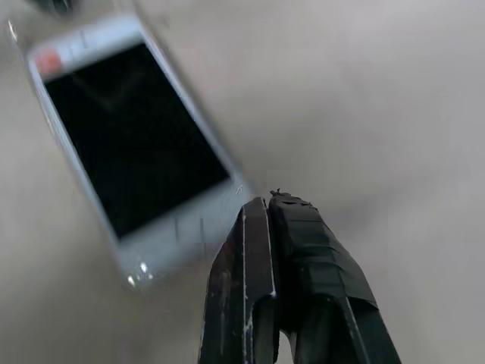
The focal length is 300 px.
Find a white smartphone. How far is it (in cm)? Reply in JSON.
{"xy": [167, 191], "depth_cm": 13.1}
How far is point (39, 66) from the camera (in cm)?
14.3
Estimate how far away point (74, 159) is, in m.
0.132
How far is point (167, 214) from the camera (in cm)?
12.8
